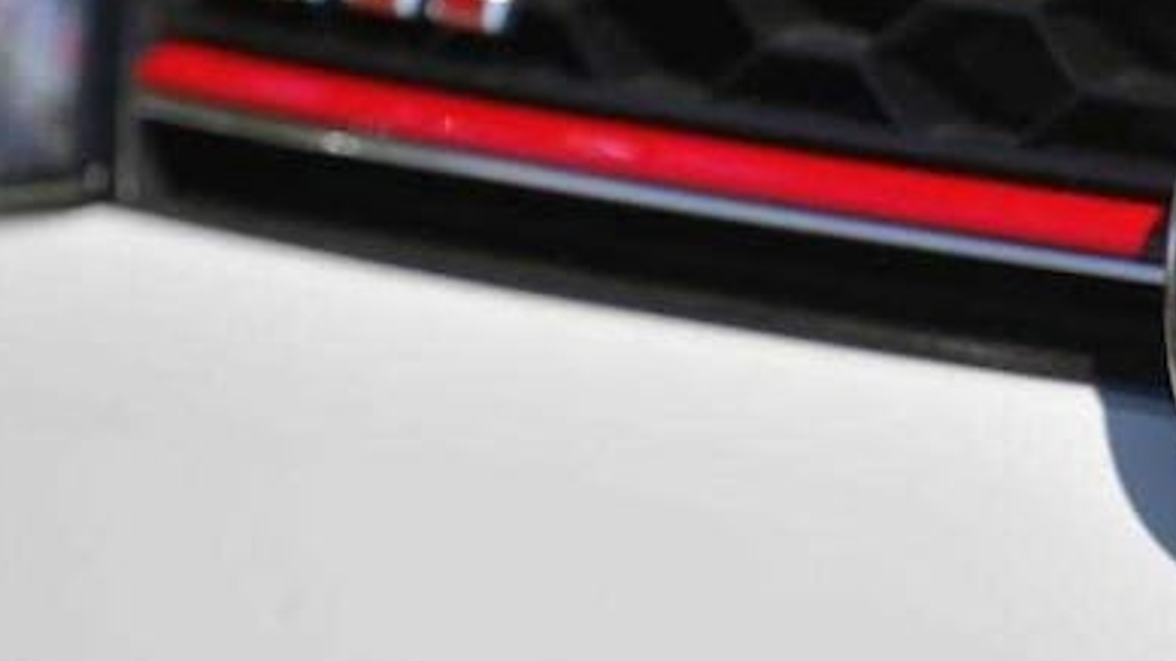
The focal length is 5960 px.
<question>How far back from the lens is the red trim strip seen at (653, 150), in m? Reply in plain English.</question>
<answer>Somewhere near 1.21 metres.</answer>
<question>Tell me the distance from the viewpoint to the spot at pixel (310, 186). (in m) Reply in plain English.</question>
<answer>Depth: 1.26 metres.</answer>
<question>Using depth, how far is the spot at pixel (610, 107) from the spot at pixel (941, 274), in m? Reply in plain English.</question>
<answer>roughly 0.09 metres</answer>
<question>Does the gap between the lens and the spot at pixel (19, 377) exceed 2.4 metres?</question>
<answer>No</answer>
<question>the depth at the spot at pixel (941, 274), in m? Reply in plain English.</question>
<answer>Looks like 1.18 metres.</answer>
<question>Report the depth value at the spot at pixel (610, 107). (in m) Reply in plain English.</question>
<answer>The spot at pixel (610, 107) sits about 1.22 metres away.</answer>
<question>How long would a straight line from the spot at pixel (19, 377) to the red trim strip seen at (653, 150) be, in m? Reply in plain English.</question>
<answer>About 0.14 metres.</answer>
